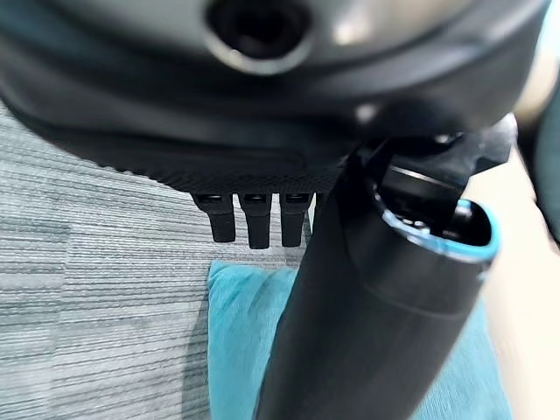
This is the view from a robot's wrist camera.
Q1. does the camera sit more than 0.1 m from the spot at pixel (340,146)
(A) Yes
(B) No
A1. (B)

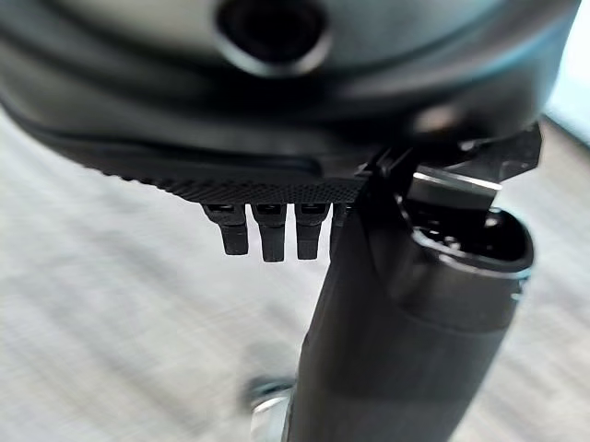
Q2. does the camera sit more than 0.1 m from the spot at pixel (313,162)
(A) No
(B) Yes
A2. (A)

